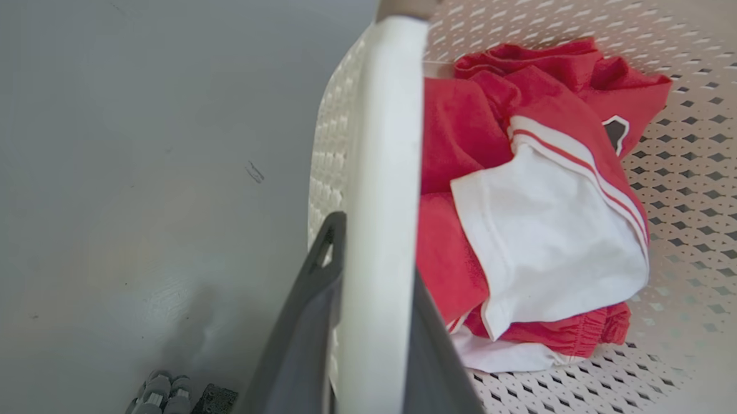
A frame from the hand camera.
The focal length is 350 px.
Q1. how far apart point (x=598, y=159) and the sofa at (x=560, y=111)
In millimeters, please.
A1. I can't spot any sofa.

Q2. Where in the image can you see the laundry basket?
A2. (x=713, y=136)

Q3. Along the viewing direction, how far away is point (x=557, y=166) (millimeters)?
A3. Along the camera's viewing axis, point (x=557, y=166) is 158mm out.

